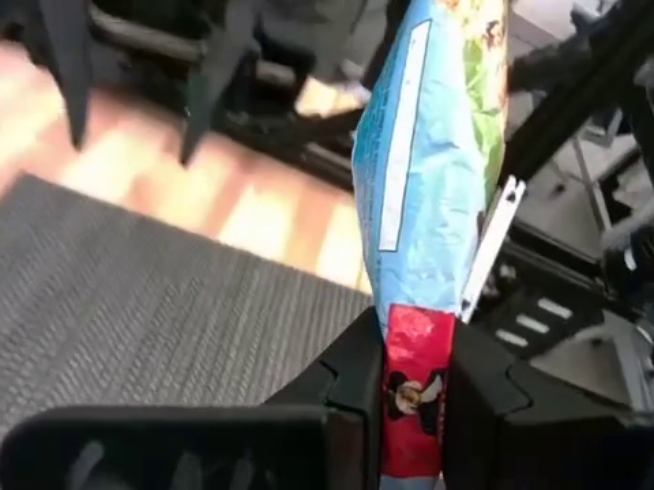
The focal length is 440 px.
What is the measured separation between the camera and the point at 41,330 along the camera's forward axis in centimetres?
30.2

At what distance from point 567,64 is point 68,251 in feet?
1.38

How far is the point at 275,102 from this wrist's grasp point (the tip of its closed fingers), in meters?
0.24

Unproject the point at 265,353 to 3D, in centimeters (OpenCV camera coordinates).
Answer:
(-4.7, 8.4, 34.5)

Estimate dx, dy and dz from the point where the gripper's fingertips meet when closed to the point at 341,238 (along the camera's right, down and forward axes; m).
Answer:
(-0.004, -0.026, 0.342)

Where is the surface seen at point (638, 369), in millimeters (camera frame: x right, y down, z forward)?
(1202, 482, 1587)

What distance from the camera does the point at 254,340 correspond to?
1.140ft

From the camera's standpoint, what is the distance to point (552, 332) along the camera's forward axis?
22.93 inches

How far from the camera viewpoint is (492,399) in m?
0.06

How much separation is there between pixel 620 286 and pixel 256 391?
0.47 metres

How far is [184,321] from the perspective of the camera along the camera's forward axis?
33.8cm

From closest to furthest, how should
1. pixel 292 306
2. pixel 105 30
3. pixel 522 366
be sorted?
pixel 522 366
pixel 105 30
pixel 292 306

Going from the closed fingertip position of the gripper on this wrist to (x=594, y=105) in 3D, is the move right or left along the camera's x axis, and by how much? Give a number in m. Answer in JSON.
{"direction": "right", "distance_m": 0.217}

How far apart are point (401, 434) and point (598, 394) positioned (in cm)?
183.6

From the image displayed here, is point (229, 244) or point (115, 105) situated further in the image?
point (115, 105)

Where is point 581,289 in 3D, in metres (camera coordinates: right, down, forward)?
(0.318, 0.055, 0.524)

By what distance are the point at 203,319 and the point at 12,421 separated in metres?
0.12

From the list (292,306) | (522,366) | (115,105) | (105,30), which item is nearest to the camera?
(522,366)

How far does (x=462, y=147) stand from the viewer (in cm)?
7.9

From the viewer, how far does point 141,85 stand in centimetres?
47.7

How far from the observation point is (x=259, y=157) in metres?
0.48

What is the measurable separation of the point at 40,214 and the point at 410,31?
14.02 inches

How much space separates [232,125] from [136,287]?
214 mm

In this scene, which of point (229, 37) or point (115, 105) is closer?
point (229, 37)

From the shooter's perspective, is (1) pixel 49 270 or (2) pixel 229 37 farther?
(1) pixel 49 270

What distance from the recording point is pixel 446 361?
0.261 ft

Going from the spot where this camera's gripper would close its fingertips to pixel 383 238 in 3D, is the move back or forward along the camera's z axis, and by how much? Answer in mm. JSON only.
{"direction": "back", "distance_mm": 27}
